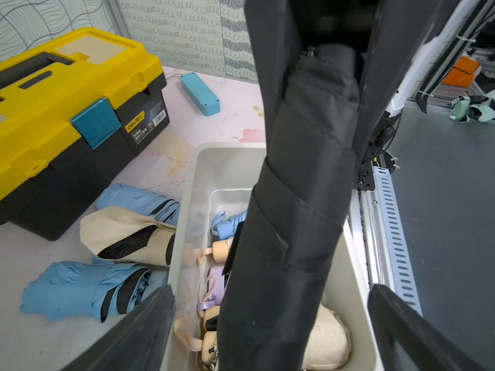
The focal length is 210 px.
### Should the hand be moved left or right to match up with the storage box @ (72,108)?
Looks like left.

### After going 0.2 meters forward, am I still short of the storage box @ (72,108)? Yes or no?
yes

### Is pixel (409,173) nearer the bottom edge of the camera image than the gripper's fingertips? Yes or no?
No.

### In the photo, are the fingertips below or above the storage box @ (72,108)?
In the photo, the fingertips are below the storage box @ (72,108).

